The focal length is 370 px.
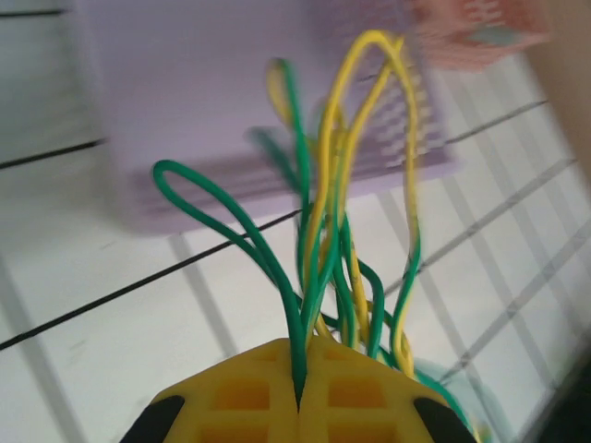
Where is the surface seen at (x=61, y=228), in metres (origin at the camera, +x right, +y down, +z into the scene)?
(-0.145, 0.003, 0.226)

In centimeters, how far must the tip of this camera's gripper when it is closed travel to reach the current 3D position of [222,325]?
17.5

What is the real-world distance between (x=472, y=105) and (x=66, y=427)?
0.517 metres

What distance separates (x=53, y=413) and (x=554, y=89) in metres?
0.749

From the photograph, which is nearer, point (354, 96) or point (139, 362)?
point (139, 362)

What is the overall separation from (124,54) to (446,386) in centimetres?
38.9

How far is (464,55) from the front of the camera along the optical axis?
42.5 centimetres

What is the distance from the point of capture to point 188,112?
281 mm

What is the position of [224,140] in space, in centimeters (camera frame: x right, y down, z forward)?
(-5.5, -6.6, 28.9)

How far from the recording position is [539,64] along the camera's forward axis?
0.587 metres

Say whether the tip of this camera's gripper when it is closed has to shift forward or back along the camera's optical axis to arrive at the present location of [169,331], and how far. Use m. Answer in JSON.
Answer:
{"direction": "forward", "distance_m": 0.146}

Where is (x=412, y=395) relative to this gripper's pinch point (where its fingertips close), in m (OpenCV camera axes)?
(0.020, -0.004, -0.029)

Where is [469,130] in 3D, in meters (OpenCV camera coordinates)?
(0.218, -0.115, 0.450)

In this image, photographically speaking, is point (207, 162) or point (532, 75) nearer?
point (207, 162)

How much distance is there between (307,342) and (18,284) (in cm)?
20.6

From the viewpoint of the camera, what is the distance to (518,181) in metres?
0.473

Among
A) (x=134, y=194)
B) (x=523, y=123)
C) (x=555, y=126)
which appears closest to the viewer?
(x=134, y=194)

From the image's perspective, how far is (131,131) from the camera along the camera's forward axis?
10.09 inches

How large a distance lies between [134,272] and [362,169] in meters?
0.219

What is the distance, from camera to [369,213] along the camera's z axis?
1.125ft

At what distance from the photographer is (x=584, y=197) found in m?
0.545

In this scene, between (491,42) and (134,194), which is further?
(491,42)

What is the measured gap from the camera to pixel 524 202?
1.535 feet

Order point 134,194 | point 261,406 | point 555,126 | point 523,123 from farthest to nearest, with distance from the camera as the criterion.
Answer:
point 555,126 > point 523,123 > point 134,194 > point 261,406

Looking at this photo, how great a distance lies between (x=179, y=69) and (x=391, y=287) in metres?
0.258

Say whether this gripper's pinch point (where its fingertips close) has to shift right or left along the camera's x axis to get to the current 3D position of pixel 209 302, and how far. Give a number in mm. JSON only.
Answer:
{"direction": "left", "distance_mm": 61}

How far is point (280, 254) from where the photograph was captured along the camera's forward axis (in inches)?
11.44
